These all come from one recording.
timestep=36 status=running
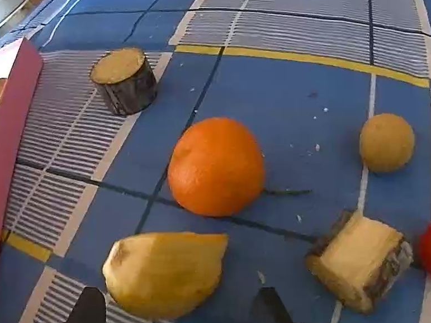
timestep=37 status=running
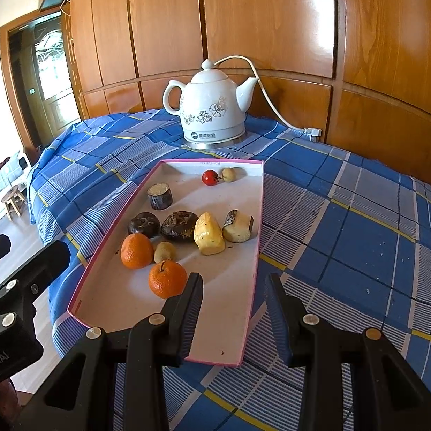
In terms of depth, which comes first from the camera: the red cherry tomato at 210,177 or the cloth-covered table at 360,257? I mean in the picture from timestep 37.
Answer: the cloth-covered table
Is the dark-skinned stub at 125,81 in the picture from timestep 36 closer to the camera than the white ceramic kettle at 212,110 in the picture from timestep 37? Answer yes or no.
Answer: yes
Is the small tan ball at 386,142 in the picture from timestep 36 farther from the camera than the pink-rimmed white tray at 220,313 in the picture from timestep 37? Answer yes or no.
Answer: no
